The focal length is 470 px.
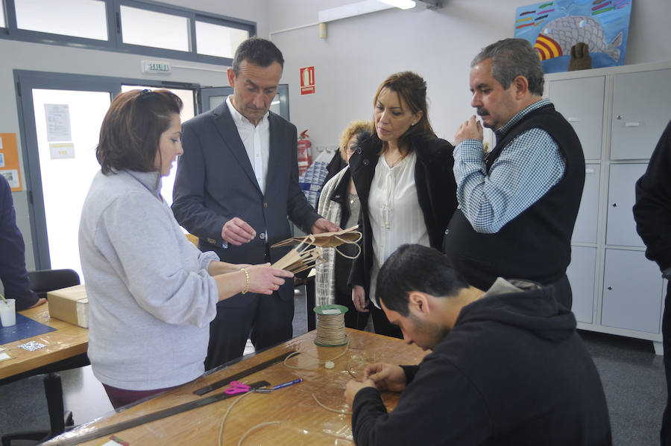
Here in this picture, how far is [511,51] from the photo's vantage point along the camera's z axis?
1.64m

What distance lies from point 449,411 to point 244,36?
647cm

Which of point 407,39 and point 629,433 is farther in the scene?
point 407,39

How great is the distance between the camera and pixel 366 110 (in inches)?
230

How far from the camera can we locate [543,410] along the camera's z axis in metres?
0.92

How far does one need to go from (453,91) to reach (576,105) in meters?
1.43

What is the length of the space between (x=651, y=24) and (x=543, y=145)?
339 cm

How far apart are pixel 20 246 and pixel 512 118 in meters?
2.48

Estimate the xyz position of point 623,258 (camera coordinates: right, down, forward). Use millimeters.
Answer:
(2319, 288, 3816)

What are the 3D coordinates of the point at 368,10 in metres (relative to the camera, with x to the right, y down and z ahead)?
(0.38, -2.47, 5.49)

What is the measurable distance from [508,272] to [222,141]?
4.11 feet

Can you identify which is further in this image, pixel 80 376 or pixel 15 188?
pixel 15 188

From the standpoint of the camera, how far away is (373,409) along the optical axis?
1.15 m

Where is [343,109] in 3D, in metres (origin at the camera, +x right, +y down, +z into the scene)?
(0.10, -1.44, 6.02)

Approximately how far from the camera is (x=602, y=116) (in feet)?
12.4

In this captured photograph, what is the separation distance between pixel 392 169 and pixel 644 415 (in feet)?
7.17

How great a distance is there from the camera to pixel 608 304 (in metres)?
3.89

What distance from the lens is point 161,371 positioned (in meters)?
1.38

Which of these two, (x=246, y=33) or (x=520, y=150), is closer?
(x=520, y=150)

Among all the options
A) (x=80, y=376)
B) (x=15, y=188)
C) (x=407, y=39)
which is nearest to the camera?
(x=80, y=376)

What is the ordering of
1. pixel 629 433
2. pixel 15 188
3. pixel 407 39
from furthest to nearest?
pixel 407 39 > pixel 15 188 > pixel 629 433

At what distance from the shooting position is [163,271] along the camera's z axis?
1.28m

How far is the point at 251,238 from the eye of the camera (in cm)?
178
